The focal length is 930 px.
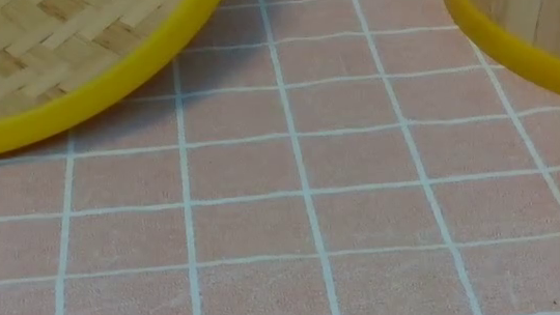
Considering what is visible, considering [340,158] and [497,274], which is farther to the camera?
[340,158]

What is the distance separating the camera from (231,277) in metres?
0.334

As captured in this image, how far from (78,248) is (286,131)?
108 mm

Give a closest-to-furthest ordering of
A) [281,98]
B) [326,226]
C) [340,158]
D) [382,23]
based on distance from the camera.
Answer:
1. [326,226]
2. [340,158]
3. [281,98]
4. [382,23]

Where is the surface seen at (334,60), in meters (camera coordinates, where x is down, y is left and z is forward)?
(-0.046, -0.026, 0.452)

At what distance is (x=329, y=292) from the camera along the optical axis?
1.073ft

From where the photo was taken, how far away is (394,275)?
33.4 centimetres

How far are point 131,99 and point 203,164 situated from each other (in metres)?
0.060

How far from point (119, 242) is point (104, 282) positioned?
0.86 inches

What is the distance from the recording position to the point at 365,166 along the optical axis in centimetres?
38.6

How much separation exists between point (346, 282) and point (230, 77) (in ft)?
0.479

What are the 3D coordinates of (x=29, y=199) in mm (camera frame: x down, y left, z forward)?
(17, 100, 370)

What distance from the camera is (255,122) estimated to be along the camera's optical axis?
1.353 ft

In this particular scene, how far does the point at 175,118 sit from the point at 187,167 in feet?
0.121

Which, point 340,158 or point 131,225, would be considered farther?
point 340,158

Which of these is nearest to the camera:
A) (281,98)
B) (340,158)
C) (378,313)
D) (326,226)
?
(378,313)

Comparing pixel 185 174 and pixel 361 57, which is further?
pixel 361 57

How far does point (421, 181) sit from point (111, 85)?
0.433ft

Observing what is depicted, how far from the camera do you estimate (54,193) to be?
374 mm

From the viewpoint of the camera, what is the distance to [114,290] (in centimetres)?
32.8

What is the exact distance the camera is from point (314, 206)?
365mm

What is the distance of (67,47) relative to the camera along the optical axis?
428mm

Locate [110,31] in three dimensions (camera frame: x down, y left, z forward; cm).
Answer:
(-5.6, 7.6, 42.6)
